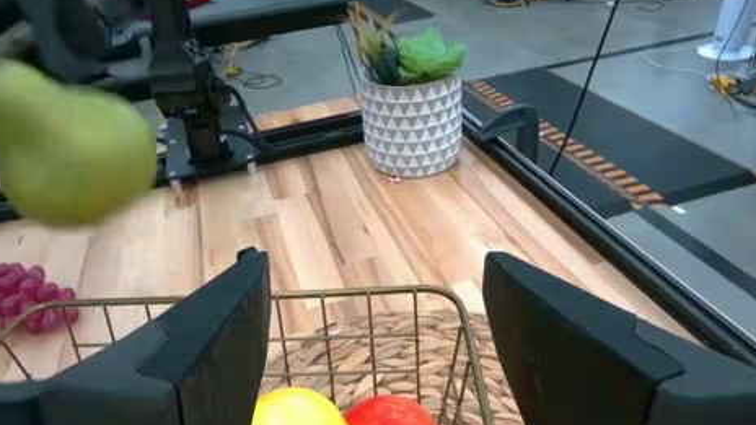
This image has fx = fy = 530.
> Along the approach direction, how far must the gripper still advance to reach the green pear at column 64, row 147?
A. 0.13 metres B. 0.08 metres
A. 0.13 metres
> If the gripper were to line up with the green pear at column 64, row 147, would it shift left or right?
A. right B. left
B. left
